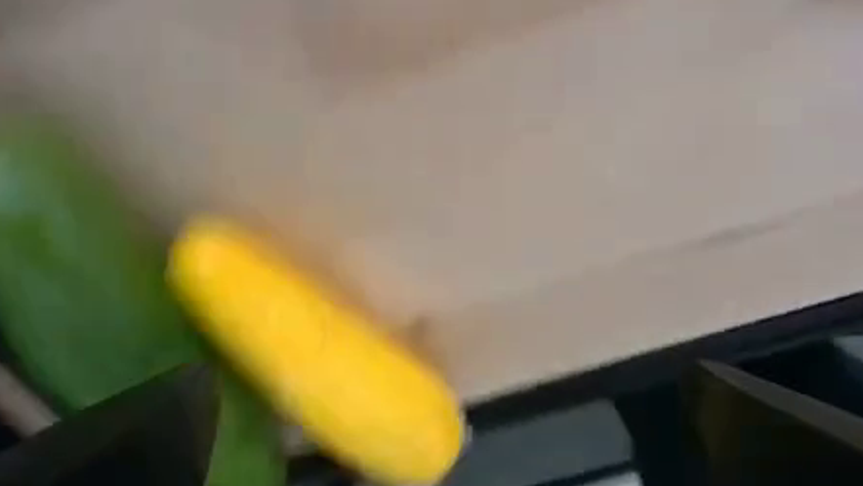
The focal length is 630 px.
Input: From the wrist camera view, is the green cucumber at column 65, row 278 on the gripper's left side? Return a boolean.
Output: True
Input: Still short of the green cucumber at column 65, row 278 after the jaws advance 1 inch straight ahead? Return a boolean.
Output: True
